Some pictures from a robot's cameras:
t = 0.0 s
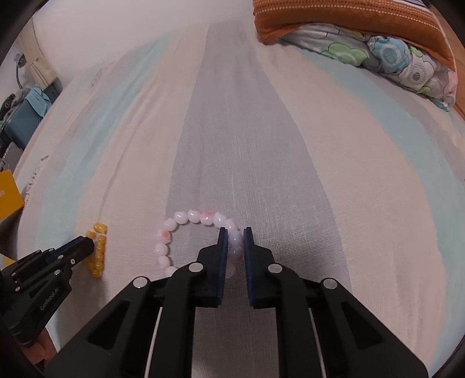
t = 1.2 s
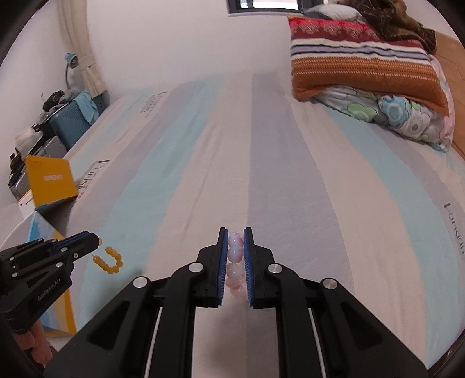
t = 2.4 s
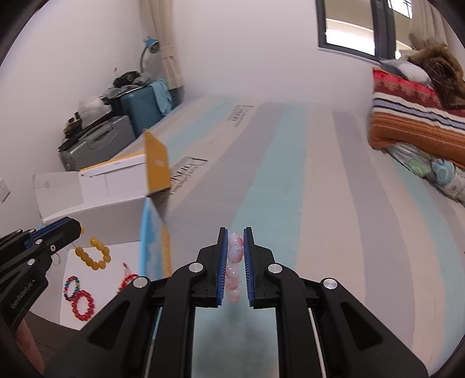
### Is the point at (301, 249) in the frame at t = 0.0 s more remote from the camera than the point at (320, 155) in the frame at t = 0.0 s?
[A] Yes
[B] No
B

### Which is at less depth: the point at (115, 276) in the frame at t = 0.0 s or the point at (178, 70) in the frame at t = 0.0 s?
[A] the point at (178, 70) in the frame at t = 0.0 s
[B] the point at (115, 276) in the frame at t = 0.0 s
B

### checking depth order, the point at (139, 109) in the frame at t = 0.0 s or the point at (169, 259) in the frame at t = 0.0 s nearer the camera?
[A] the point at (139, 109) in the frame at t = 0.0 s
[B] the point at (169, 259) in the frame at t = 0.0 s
B

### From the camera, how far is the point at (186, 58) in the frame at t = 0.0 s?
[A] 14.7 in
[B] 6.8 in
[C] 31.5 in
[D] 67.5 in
A

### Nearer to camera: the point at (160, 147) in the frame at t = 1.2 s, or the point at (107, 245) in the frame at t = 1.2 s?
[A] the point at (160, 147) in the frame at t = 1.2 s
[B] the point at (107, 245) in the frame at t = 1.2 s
B

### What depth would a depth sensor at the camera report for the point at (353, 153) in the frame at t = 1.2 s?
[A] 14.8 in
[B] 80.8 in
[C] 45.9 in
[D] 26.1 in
A

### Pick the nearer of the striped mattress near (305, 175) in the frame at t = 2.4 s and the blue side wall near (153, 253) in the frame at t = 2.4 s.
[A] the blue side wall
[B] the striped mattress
A

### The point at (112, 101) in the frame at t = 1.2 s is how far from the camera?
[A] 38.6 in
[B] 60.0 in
A

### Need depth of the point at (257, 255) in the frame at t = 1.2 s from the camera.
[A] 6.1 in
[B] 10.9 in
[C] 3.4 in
C

